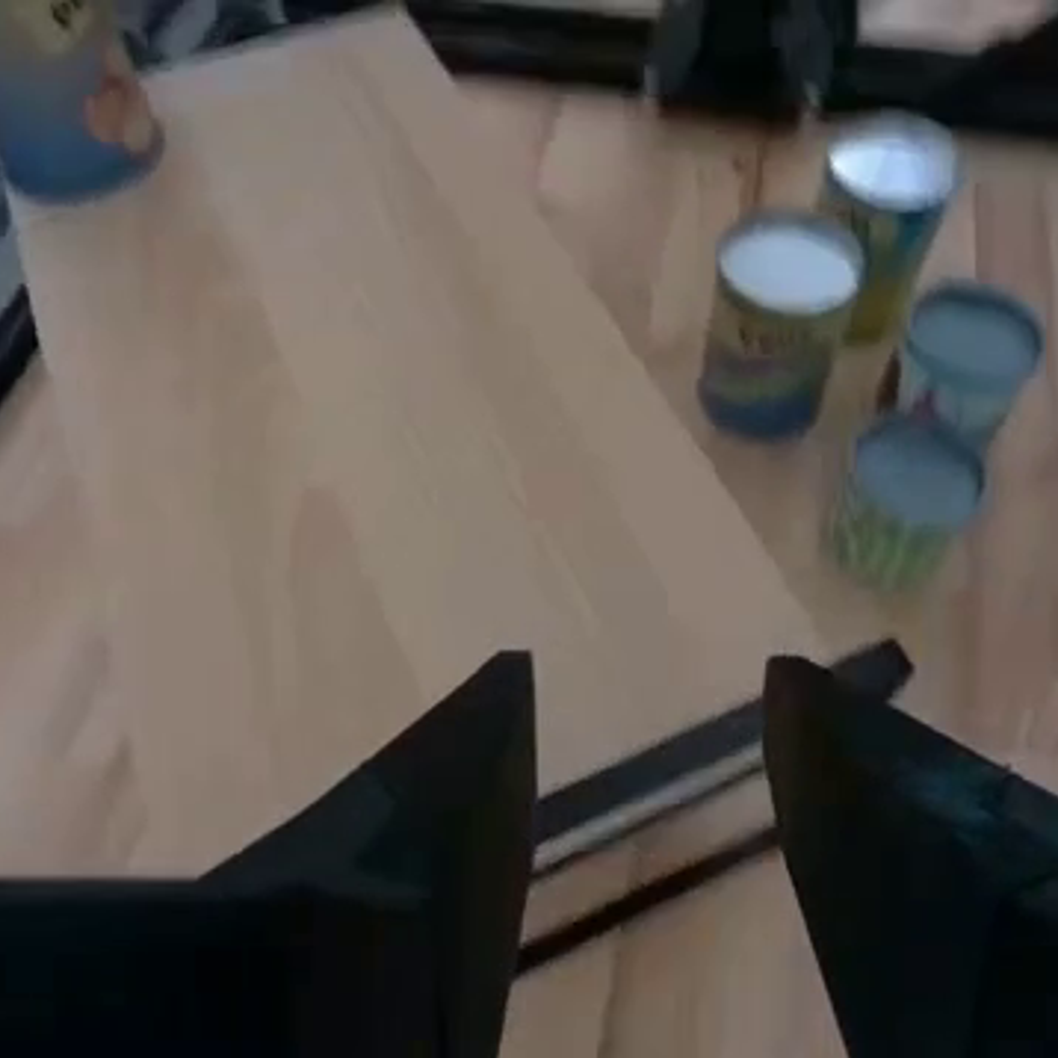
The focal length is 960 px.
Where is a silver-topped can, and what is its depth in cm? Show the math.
Pixel: (964, 367)
Opposite edges: (907, 332), (1024, 383)
Size in the image = sqrt((1024 - 907)^2 + (383 - 332)^2) = 128 px
True size ≈ 5.5 cm
Depth = focal length * true size / size in the image = 960 * 5.5 / 128 = 41.2 cm
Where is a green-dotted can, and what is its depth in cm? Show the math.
Pixel: (911, 486)
Opposite edges: (864, 580), (942, 424)
Size in the image = sqrt((942 - 864)^2 + (580 - 424)^2) = 174 px
True size ≈ 8.0 cm
Depth = focal length * true size / size in the image = 960 * 8.0 / 174 = 44.1 cm
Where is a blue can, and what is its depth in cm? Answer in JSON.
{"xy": [31, 54], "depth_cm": 33.8}
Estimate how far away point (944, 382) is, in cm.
42.8
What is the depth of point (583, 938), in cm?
37.9
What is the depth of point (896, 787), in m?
0.073
